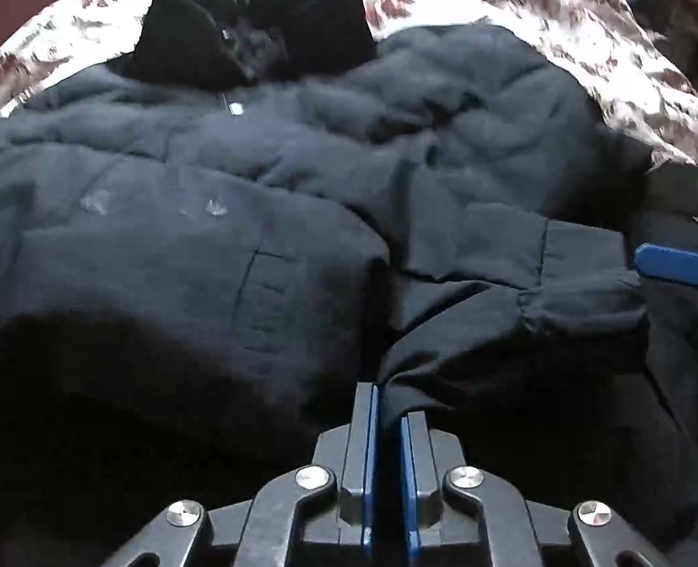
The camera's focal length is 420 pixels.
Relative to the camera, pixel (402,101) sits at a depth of 29.4 centimeters.
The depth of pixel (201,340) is 13.5 centimeters.
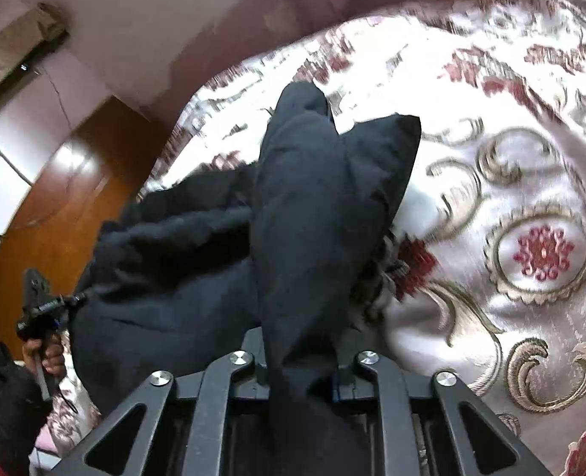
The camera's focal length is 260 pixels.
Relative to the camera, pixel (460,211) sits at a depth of 12.2 centimeters.
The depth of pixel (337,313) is 9.1 centimeters.
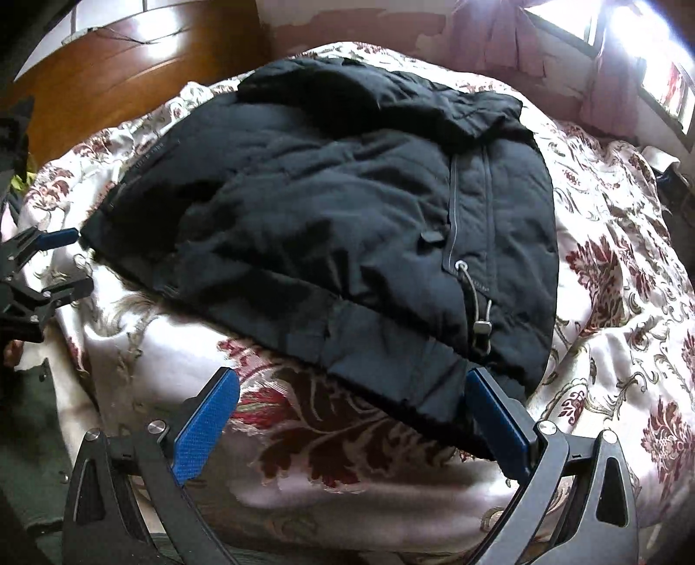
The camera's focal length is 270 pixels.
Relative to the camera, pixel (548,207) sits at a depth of 17.6 centimeters.
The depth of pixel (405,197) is 17.5 centimeters.
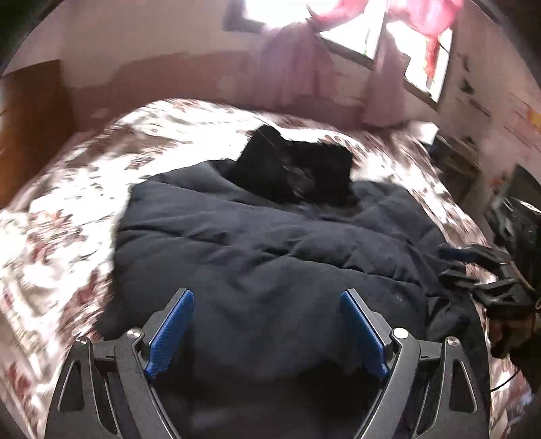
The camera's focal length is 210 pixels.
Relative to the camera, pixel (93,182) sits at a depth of 38.4 centimeters.
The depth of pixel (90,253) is 21.1 centimeters.
